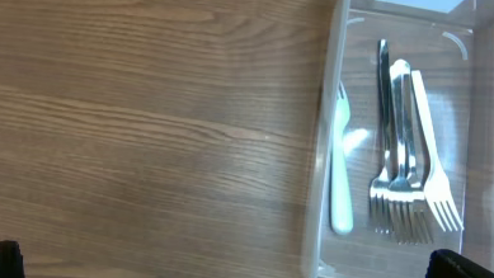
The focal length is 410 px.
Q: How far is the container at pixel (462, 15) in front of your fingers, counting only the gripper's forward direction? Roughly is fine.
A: 0.37 metres
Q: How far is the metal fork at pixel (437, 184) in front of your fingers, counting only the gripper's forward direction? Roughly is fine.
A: 0.28 metres
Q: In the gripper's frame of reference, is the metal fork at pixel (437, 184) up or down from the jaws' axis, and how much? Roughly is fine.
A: down 0.17 metres
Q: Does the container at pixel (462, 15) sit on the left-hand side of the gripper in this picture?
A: no
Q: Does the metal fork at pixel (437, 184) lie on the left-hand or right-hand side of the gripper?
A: right
